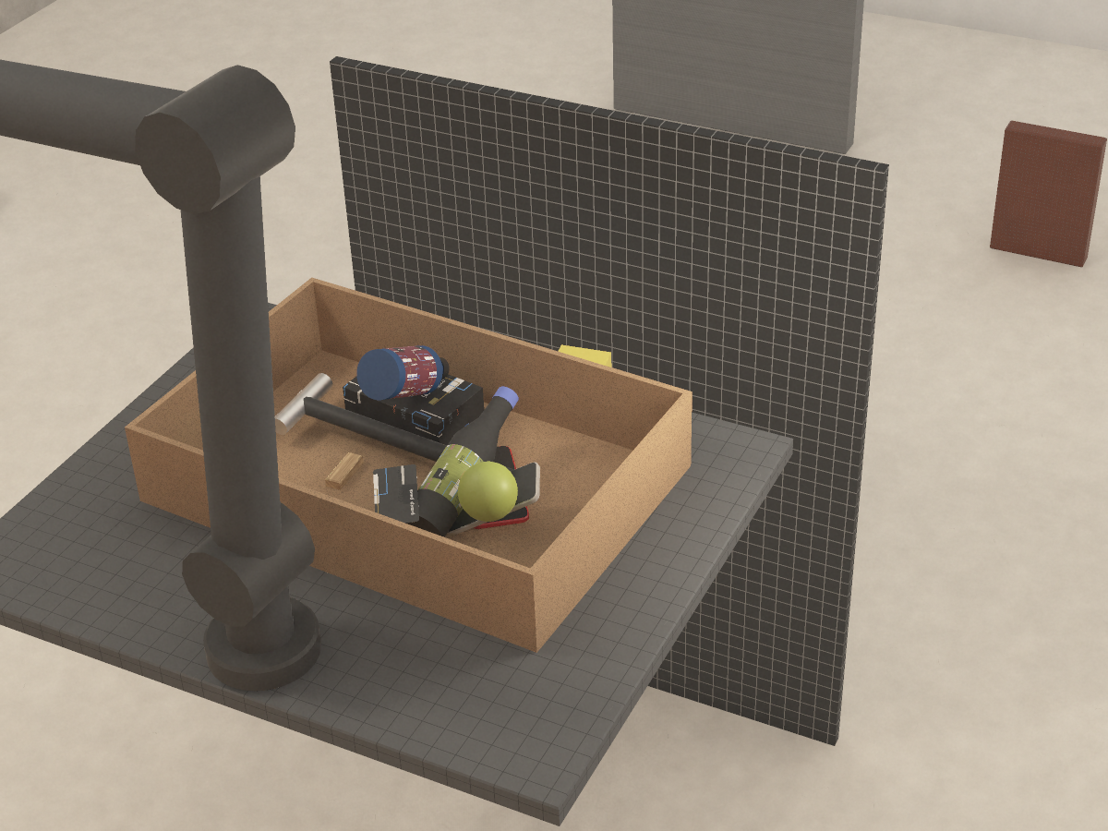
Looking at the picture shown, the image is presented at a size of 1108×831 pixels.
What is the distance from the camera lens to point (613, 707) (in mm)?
2055

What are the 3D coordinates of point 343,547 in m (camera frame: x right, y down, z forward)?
(-0.254, 0.160, 2.211)

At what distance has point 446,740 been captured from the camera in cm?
202.2

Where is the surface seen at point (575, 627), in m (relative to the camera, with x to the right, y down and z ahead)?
(0.026, 0.251, 2.163)

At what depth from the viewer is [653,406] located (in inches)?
93.33

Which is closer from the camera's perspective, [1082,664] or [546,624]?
[546,624]

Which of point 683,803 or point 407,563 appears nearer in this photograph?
point 407,563

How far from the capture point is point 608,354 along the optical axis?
8.217 ft

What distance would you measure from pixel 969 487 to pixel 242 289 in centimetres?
228.4

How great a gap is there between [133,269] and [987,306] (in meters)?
2.07

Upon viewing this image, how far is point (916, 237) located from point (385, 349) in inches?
97.55

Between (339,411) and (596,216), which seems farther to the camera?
(596,216)

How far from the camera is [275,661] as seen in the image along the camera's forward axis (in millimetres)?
2081

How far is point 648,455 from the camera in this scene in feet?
7.43

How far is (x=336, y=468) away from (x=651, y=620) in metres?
0.49

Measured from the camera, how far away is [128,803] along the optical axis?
122.70 inches

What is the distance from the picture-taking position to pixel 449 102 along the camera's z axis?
109.29 inches
